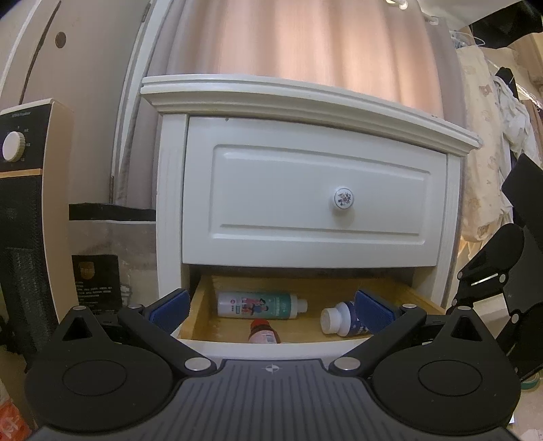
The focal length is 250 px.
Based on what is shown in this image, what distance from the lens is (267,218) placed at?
313mm

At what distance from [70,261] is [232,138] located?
0.300 metres

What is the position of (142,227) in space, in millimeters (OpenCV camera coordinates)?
(-231, -4, 413)

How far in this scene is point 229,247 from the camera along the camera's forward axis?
31.2cm

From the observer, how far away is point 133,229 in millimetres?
409

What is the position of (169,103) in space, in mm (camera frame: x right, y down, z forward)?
(-122, -151, 259)

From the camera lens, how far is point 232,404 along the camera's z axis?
0.151ft

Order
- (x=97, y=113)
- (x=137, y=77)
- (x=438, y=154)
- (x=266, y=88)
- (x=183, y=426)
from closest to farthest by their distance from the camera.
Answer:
(x=183, y=426) < (x=266, y=88) < (x=438, y=154) < (x=97, y=113) < (x=137, y=77)

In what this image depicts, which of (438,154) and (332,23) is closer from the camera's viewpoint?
(438,154)

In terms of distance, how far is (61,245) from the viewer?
26.1 cm

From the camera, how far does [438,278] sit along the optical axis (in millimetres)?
359

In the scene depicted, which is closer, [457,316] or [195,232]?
[457,316]

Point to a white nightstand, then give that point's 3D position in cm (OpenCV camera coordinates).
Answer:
(176, 190), at (-11.4, -4.7, 29.0)

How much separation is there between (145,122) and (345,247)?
0.695m

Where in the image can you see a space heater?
[27,210]

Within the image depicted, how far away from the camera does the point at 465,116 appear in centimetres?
75.6

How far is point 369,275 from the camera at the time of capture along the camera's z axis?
482 mm

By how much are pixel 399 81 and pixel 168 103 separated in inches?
37.18

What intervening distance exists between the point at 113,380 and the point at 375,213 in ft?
1.124
